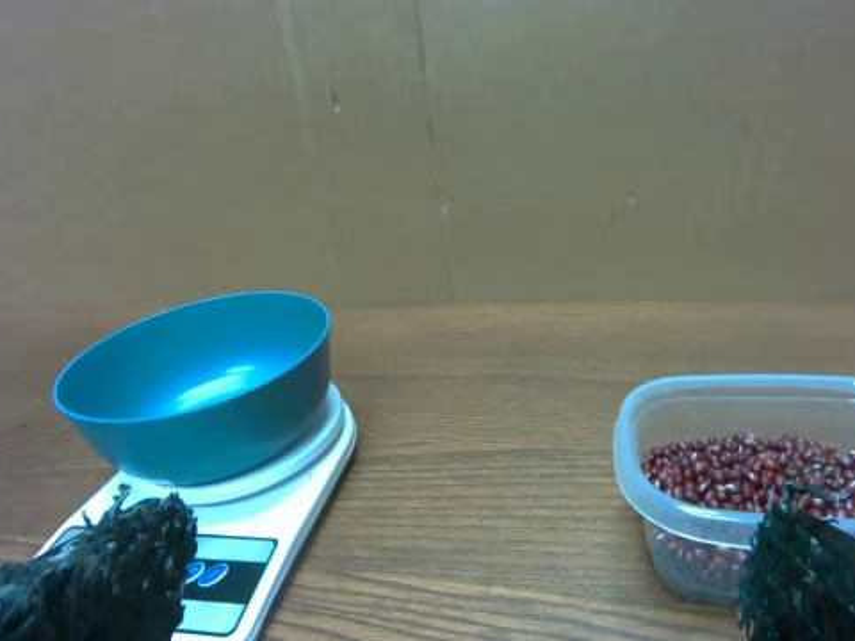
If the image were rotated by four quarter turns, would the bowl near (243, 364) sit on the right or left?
Left.
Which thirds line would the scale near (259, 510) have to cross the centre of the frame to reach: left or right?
Right.
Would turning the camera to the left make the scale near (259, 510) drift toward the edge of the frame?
No.
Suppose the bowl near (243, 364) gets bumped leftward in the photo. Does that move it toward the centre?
No.
